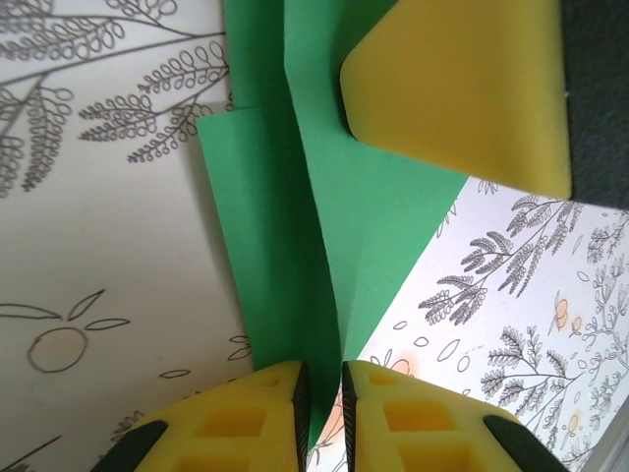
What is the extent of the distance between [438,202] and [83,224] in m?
0.089

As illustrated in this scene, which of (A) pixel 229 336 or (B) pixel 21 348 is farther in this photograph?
(A) pixel 229 336

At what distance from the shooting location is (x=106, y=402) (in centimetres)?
7.1

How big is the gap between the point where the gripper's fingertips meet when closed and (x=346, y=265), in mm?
28

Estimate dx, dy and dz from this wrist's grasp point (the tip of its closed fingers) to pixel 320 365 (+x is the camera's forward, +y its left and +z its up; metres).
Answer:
(0.002, 0.001, 0.002)

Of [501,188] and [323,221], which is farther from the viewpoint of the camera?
[501,188]

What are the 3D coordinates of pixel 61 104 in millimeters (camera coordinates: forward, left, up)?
(62, 42, 22)

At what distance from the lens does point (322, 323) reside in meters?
0.095

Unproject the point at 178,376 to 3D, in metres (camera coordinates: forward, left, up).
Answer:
(0.078, 0.029, -0.029)

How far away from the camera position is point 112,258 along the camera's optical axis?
0.227ft

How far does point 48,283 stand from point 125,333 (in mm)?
16

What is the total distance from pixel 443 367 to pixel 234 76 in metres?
0.108

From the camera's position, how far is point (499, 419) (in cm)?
6.3

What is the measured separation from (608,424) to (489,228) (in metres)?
0.181

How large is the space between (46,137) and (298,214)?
4.8 cm

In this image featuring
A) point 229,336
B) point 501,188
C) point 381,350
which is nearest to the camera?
point 229,336

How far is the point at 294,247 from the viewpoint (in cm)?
8.8

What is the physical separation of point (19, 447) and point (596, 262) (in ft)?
0.727

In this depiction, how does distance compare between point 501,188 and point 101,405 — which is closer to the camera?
point 101,405

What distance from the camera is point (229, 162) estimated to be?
7.7 centimetres

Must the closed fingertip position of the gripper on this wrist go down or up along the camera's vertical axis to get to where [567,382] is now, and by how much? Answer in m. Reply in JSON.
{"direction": "down", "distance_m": 0.036}

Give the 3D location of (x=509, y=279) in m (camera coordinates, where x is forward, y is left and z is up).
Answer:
(0.143, -0.072, -0.016)

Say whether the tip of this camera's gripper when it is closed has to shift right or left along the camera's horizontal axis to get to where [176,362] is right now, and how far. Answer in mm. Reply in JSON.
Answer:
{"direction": "left", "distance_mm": 31}

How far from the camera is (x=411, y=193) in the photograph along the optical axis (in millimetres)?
104

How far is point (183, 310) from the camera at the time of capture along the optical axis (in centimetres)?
7.7

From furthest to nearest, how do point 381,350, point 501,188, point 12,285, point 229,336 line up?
point 501,188, point 381,350, point 229,336, point 12,285

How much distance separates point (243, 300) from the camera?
8.3 centimetres
